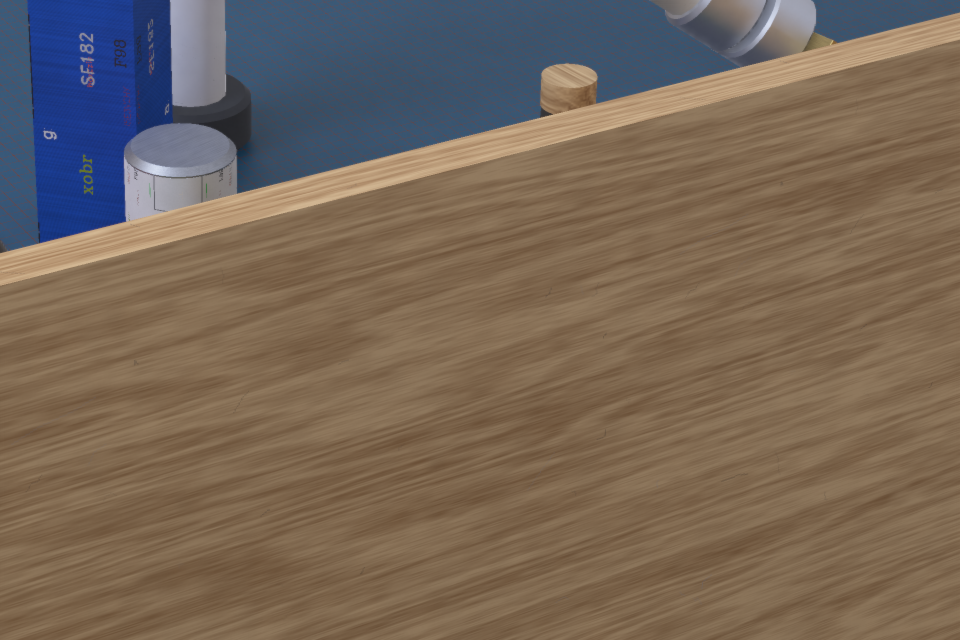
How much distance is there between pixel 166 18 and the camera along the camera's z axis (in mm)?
1832

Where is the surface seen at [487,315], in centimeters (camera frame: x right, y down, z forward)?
(0.3, -0.2, 107.6)

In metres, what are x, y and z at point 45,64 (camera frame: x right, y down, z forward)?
(-0.266, -0.157, 1.800)

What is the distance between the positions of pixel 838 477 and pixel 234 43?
1.007 metres

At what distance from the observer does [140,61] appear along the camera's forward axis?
5.888ft

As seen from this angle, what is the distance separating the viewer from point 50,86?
5.927 feet

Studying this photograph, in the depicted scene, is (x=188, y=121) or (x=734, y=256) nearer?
(x=734, y=256)

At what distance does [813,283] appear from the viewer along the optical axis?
3.816ft

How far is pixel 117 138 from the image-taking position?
1.813m

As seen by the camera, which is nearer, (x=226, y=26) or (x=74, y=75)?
(x=74, y=75)

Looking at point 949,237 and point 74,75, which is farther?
point 74,75

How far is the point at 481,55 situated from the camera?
84.06 inches

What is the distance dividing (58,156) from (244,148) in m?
0.194

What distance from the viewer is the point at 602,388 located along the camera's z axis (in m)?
1.125

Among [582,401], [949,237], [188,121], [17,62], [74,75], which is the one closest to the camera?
[582,401]

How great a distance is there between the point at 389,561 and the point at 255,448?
0.089m

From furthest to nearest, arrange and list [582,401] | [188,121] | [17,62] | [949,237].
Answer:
[17,62] > [188,121] > [949,237] > [582,401]

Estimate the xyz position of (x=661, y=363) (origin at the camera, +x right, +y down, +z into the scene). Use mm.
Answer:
(70, 17, 1137)

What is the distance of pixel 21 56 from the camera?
6.916 ft

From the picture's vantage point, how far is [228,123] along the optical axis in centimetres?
196.6

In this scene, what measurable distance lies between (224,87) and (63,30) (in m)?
0.212

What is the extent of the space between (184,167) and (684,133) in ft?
2.168

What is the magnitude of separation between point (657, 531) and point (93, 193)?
0.747 meters
